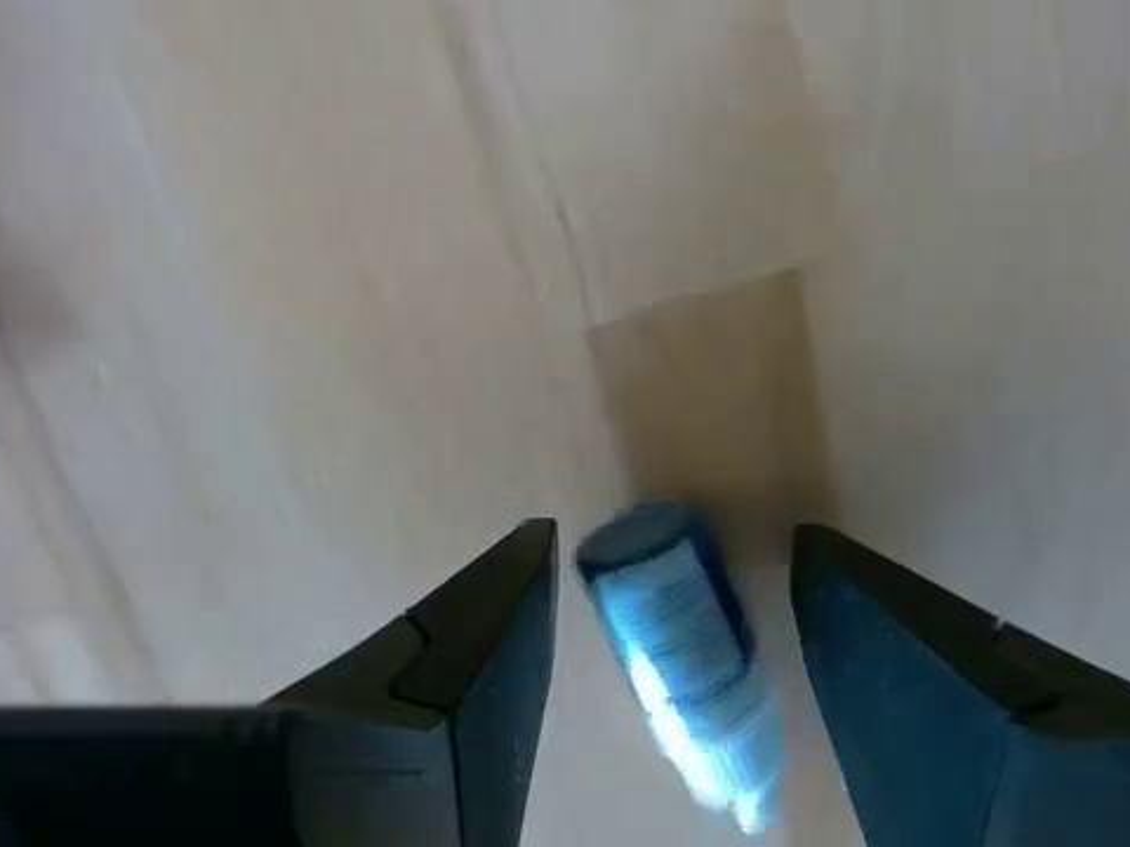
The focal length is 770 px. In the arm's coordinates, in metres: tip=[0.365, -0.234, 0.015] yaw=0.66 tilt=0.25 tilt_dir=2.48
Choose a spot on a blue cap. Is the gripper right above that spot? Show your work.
Blue cap: pixel (641, 539)
Going straight down, the gripper lands at: (689, 562)
Offset right in the image ≈ -0.006 m
Offset up in the image ≈ 0.005 m
Image right, in the arm's axes = (cos(yaw), sin(yaw)) = (cos(0.66), sin(0.66)) = (0.790, 0.613)
Image up, in the arm's axes = (-sin(yaw), cos(yaw)) = (-0.613, 0.790)
Move = offset right · image right + offset up · image up = -0.006 · (0.790, 0.613) + 0.005 · (-0.613, 0.790) = (-0.008, 0.000) m
Target = tip + move = (0.365, -0.234) + (-0.008, 0.000) = (0.357, -0.234) m
Length of the move = √((-0.008)² + 0.000²) = 0.008 m
Lined up (within 0.02 m)? 0.008 < 0.02, so yes
